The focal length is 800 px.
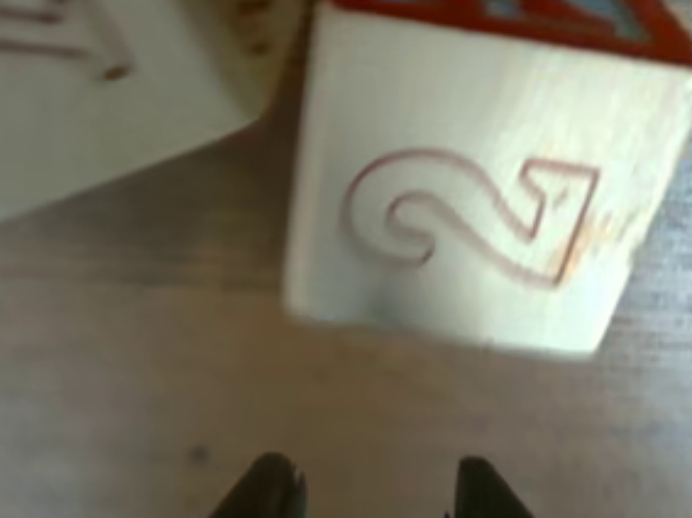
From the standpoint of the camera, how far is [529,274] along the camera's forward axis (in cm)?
7.1

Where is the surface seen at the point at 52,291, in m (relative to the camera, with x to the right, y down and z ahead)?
(-0.043, 0.005, 0.118)

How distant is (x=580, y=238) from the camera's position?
6.9 centimetres

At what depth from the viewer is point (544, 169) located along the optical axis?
0.213 ft

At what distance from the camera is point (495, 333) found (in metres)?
0.08

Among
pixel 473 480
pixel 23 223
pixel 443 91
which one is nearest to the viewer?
pixel 443 91

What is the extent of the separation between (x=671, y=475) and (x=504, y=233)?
85 mm

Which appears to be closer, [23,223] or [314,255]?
[314,255]

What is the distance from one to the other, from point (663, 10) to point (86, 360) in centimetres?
9.7

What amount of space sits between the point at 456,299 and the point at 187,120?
29 millimetres

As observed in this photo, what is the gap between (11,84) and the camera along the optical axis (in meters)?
0.06

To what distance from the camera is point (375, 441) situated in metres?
0.13

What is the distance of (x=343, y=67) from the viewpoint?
0.06 m

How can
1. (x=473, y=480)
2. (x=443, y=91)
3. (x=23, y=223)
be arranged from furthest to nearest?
(x=23, y=223) > (x=473, y=480) > (x=443, y=91)

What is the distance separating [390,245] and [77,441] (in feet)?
0.29

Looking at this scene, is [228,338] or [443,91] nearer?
[443,91]

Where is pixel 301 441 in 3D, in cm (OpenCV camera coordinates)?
(-0.7, 3.0, 13.4)

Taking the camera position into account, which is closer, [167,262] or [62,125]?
[62,125]

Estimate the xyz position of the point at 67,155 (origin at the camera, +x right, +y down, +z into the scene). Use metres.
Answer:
(-0.024, -0.009, 0.068)

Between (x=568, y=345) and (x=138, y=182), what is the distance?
0.195 ft

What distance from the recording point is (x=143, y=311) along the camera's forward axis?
0.12 metres

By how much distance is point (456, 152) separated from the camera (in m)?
0.07
